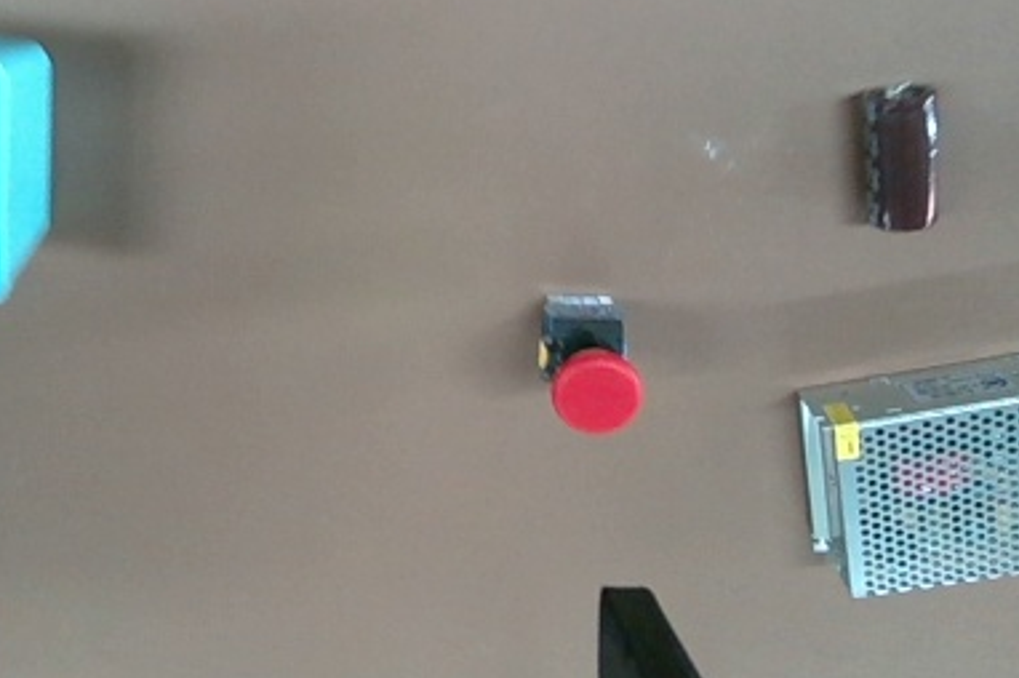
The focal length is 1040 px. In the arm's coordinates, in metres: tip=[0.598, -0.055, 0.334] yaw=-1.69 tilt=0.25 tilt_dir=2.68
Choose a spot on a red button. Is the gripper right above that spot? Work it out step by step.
Red button: at (598, 385)
Going straight down, the gripper lands at: (403, 124)
Gap right in the picture ≈ 0.086 m
Gap up in the picture ≈ -0.094 m
Picture right, in the arm's axes = (cos(yaw), sin(yaw)) = (cos(-1.69), sin(-1.69)) = (-0.119, -0.993)
Picture up, in the arm's axes = (-sin(yaw), cos(yaw)) = (0.993, -0.119)
Move = gap right * picture right + gap up * picture up = 0.086 * (-0.119, -0.993) + (-0.094) * (0.993, -0.119) = (-0.104, -0.074) m
New position = tip + move = (0.598, -0.055) + (-0.104, -0.074) = (0.494, -0.129) m
Length of the move = sqrt((-0.104)^2 + (-0.074)^2) = 0.128 m
Lined up (within 0.02 m)? 0.128 >= 0.02, so no
